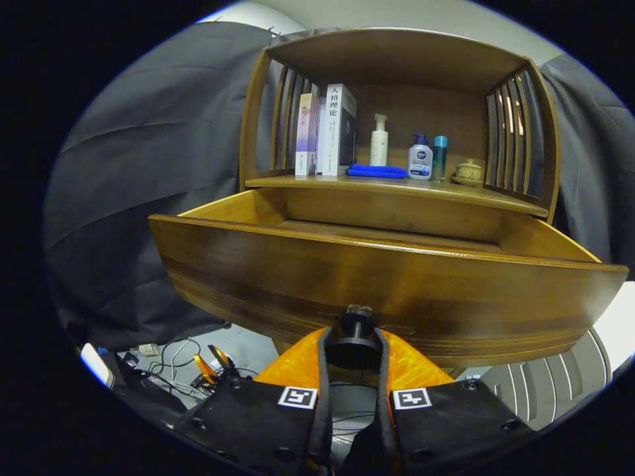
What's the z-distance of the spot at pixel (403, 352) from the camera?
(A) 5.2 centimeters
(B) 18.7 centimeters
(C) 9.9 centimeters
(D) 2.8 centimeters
C
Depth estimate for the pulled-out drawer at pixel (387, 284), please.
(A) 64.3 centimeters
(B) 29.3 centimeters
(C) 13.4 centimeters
C
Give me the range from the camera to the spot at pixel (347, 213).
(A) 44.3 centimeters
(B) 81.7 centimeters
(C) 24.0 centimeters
A
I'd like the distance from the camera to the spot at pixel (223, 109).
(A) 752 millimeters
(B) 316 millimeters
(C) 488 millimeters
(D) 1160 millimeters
A
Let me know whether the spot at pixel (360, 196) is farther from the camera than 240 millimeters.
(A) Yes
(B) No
A
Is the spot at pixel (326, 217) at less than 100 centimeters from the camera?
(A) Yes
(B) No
A
